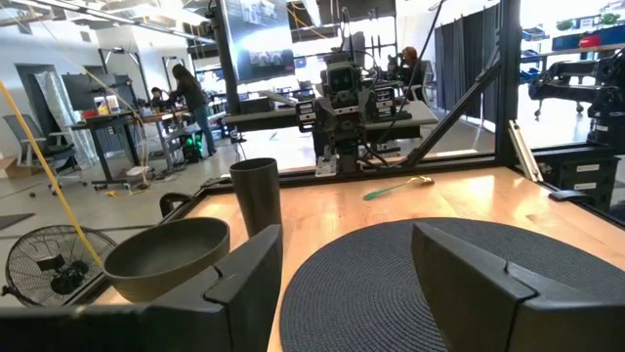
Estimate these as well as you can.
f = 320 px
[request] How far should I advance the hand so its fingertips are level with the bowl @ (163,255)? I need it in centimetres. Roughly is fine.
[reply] 29
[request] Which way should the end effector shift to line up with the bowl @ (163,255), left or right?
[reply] left
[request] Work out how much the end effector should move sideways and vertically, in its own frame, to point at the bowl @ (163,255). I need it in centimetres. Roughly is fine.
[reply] 23 to the left, then 20 down
